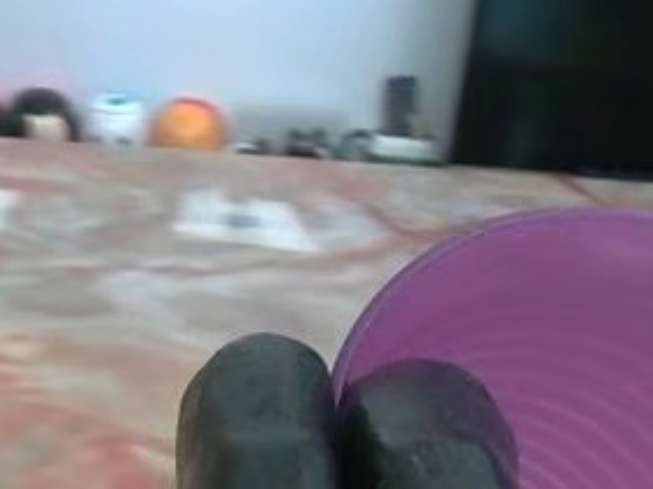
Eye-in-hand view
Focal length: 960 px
When you look at this picture and think about how far things are from the camera, which would you say is nearer, pixel (x=445, y=405) or pixel (x=134, y=230)?

pixel (x=445, y=405)

When you look at this picture and think about how far things are from the camera, which would you say is nearer, pixel (x=333, y=377) or pixel (x=129, y=333)?

pixel (x=333, y=377)

When you look at this picture and think about how far things are from the camera, which would you say is nearer, pixel (x=445, y=267) or pixel (x=3, y=441)?

pixel (x=445, y=267)

Tell me the distance between the camera and pixel (x=310, y=373). Use cm.

10.0 centimeters

Q: distance between pixel (x=445, y=267) and pixel (x=134, y=230)? Use cm.

55.9 centimeters

Let me check the distance from pixel (x=310, y=373) to pixel (x=129, y=333). Use cm.

41.1 centimeters

I'd like to know the distance between pixel (x=333, y=377) and pixel (x=3, y=441). Use cm.

31.3 centimeters

